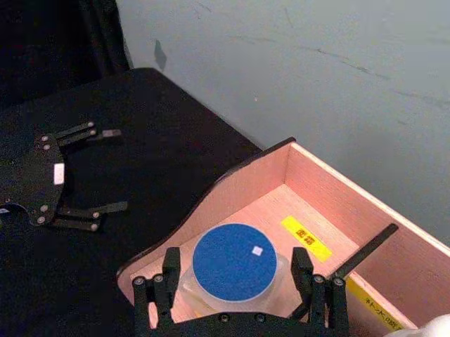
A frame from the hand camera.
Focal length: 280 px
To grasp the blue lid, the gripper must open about 2.0 inches.
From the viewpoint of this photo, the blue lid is 6.7 inches away.
